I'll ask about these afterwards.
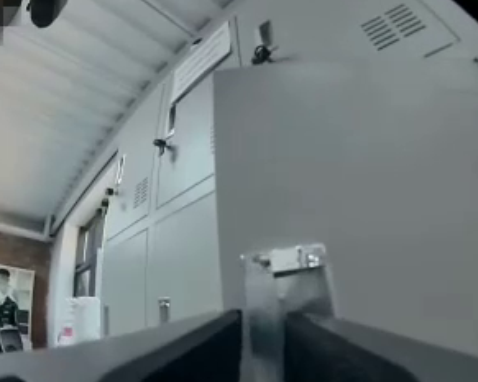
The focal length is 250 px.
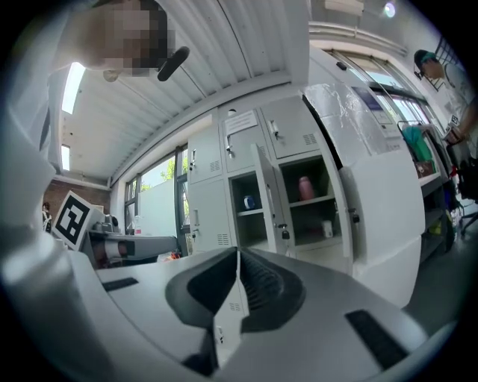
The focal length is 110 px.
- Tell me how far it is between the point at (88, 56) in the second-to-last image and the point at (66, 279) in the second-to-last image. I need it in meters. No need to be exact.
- Somewhere around 3.3 meters.
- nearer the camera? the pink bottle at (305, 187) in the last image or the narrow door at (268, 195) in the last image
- The narrow door is nearer the lens.
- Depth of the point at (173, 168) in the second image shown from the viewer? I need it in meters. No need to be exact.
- About 2.0 meters.
